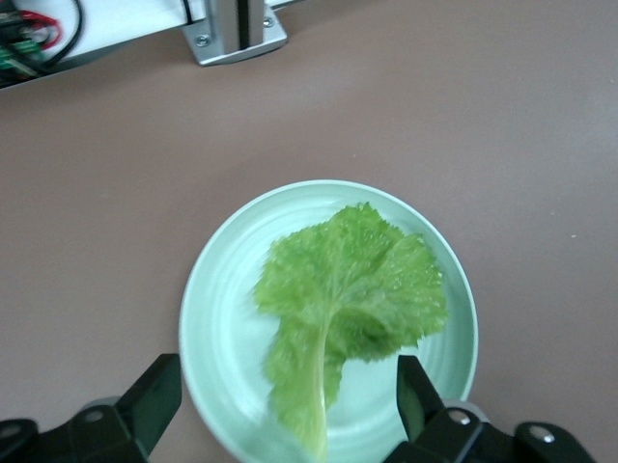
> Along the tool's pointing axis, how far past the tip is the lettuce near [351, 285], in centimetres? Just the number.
9.4
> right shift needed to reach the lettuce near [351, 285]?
Yep
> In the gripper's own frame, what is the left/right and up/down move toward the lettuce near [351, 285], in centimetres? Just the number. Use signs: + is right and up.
3.7, 2.0
